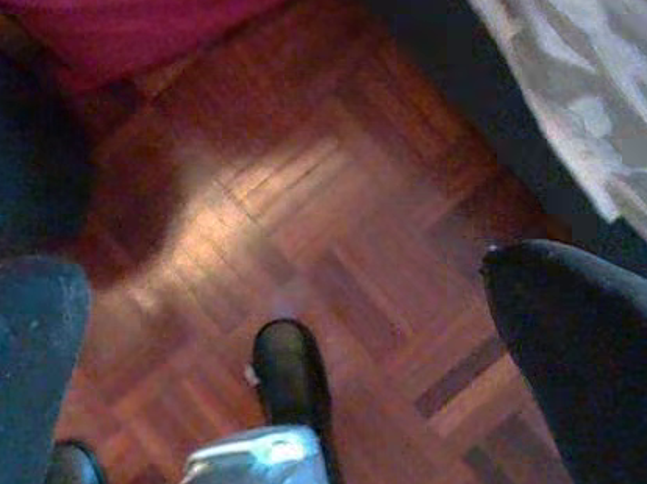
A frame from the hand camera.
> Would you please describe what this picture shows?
It is a blurry, downward view of a reddish-brown parquet floor with a patch of light on it, dark gripper-like parts at the lower edges, pinkish-red fabric at the top left and grey-and-white patterned fabric at the top right.
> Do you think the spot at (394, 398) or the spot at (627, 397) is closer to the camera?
The spot at (627, 397).
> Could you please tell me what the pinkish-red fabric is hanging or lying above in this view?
The pinkish-red fabric is at the top left, over the wooden floor.
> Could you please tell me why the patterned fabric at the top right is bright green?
It isn't green; it's greyish and white.
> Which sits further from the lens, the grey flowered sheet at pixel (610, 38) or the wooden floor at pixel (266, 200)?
The wooden floor.
